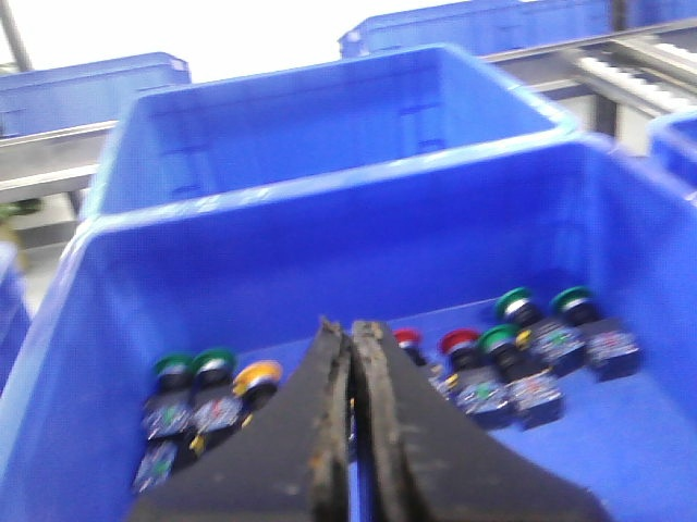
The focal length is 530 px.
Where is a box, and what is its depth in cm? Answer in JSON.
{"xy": [388, 111], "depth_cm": 74.0}
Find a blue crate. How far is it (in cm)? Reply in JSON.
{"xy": [88, 92], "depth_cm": 133.2}
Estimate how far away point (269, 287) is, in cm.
46.1
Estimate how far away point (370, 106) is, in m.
0.732
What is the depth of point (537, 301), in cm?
50.9
